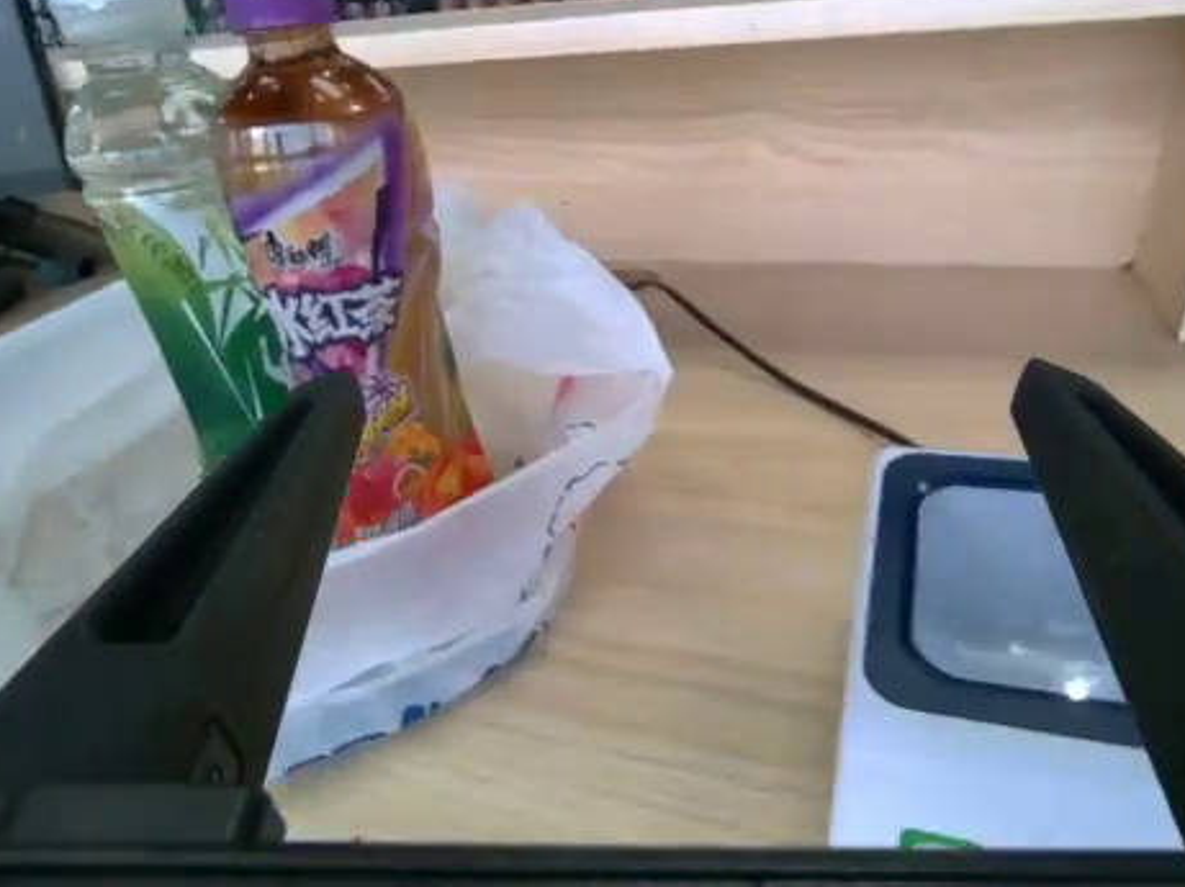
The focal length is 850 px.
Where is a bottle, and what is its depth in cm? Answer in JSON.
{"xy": [320, 152], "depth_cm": 24.1}
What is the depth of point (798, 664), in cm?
28.8
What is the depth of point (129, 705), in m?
0.068
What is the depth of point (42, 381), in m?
0.366
